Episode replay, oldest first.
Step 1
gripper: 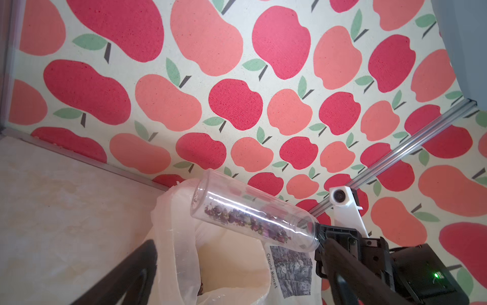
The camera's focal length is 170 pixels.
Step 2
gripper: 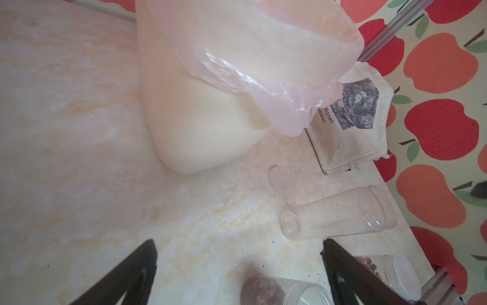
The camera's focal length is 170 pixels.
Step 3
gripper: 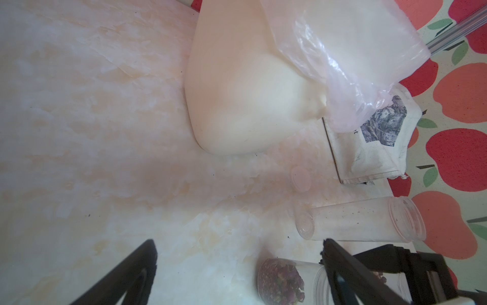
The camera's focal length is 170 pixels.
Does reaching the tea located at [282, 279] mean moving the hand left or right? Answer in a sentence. From the hand's current position, the tea located at [282, 279] is to the right.
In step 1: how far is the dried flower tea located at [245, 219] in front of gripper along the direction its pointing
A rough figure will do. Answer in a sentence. The remaining forward travel before the fingers are even with the dried flower tea located at [245, 219] is 72 mm.
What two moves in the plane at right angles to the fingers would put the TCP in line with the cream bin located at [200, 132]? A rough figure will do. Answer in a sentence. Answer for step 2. In the plane normal to the approach direction, the tool must move to align with the cream bin located at [200, 132] by 43 mm left and 21 mm up.
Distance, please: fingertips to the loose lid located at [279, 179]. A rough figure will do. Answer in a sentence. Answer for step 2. The separation between the fingertips and the loose lid located at [279, 179] measures 314 mm.
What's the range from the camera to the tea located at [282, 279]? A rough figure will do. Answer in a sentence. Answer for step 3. The tea located at [282, 279] appears at a camera distance of 215 mm.
